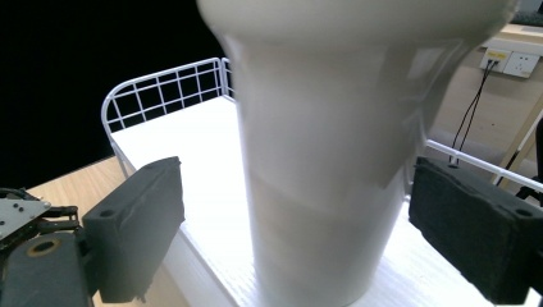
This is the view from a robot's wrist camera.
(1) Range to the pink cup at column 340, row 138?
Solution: This photo doesn't show any pink cup.
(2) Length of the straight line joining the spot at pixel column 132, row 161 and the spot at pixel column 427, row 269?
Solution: roughly 257 millimetres
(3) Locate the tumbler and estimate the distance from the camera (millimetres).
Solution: column 327, row 159, 94 millimetres
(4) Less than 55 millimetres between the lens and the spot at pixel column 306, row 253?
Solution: no
